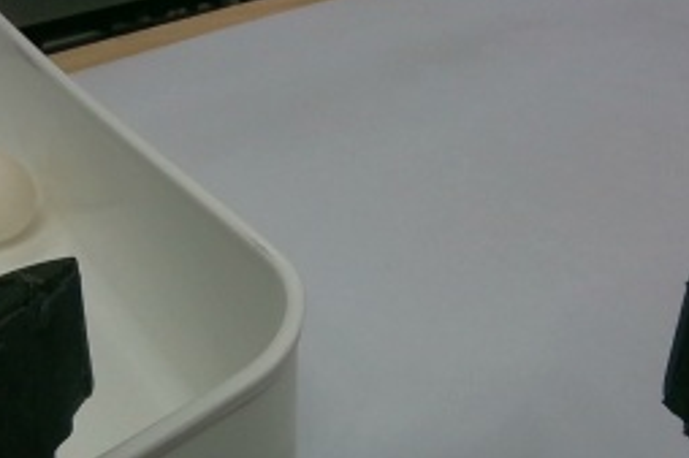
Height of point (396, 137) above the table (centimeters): 0.0
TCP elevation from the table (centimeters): 8.5
